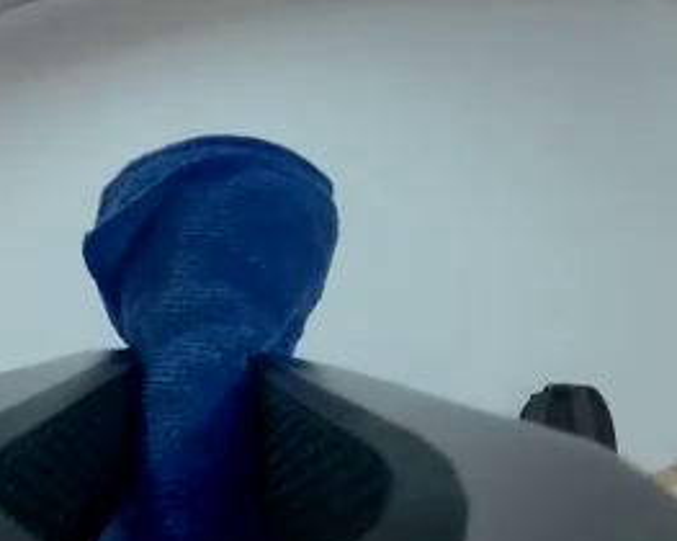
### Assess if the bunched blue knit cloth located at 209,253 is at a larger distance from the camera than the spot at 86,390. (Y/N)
Y.

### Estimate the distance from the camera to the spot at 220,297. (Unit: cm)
10.2

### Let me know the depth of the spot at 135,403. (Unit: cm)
9.7

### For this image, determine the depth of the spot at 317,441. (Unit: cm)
8.5

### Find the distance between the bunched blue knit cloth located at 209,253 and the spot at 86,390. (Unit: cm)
4.6

